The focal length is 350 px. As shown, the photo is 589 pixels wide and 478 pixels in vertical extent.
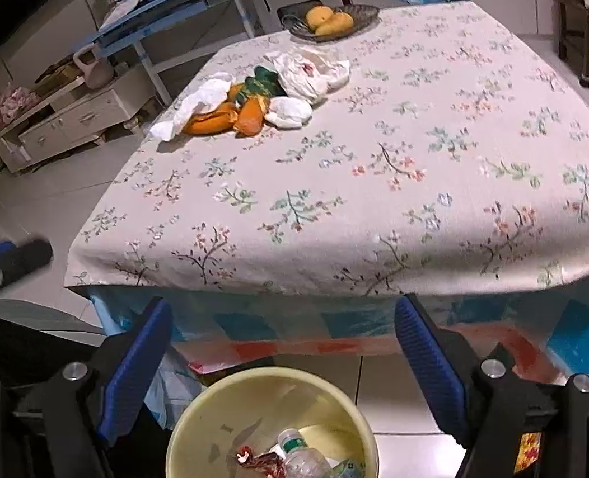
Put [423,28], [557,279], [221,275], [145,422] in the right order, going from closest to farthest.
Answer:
1. [557,279]
2. [221,275]
3. [145,422]
4. [423,28]

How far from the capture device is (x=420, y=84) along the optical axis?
302mm

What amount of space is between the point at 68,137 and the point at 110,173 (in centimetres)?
67.2

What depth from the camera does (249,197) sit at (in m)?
0.259

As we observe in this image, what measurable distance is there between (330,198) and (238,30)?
1.514 meters

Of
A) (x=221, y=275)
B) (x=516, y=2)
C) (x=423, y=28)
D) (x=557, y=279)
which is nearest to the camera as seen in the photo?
(x=557, y=279)

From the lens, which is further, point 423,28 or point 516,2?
point 516,2

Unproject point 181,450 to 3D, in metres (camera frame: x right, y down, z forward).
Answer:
(-0.122, 0.238, 0.316)

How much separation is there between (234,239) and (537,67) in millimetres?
344

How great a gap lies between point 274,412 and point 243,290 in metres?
0.277

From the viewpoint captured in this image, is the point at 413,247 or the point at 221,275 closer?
the point at 413,247

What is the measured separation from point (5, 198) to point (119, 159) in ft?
4.997

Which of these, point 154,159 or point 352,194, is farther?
point 154,159

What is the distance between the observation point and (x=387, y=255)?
0.668ft

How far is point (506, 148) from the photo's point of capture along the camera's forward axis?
0.206 meters

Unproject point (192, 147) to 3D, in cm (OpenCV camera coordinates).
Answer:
(-10.9, -9.8, 34.9)

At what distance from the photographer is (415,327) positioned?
0.098 meters

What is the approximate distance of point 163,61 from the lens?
4.842ft

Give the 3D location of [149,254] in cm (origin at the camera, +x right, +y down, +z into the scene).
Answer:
(-11.7, 1.4, 26.1)

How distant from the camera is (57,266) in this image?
110.2 centimetres

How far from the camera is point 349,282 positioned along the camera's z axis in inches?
8.84

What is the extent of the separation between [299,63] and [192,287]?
0.818 ft

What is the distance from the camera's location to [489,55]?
0.988ft
